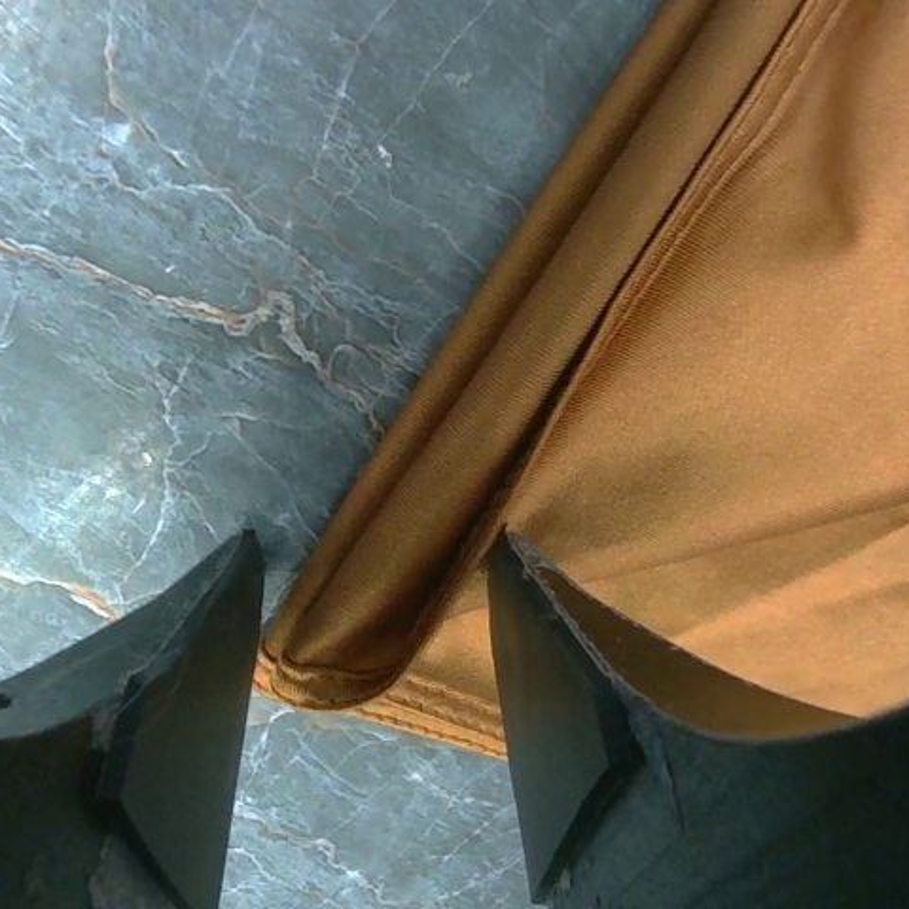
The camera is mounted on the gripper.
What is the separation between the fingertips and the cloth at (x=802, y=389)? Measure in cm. roughly 8.1 centimetres
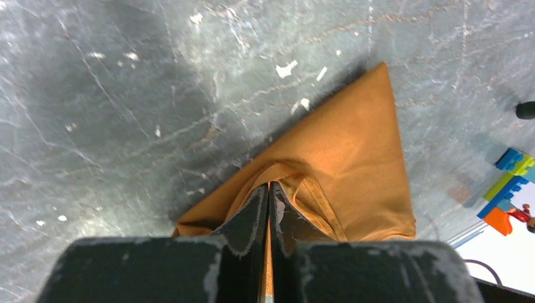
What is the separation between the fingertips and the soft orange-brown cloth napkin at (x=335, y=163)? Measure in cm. roughly 5.5 centimetres
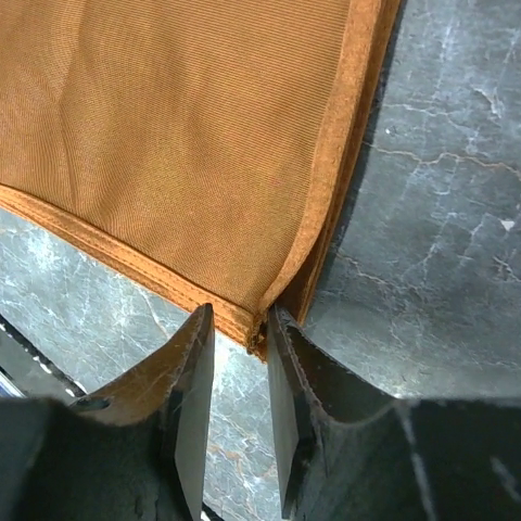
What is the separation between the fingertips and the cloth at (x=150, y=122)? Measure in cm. roughly 7.2 centimetres
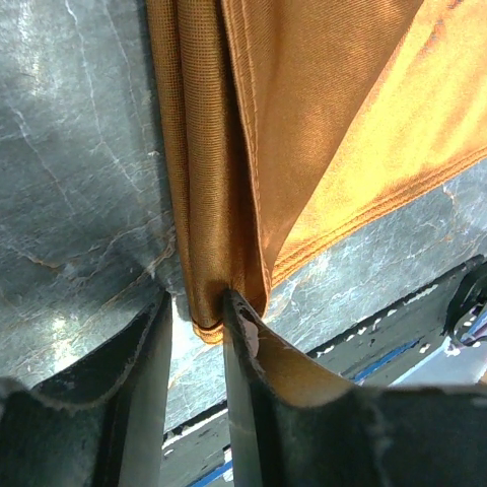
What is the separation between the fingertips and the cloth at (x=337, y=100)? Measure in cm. roughly 8.2 centimetres
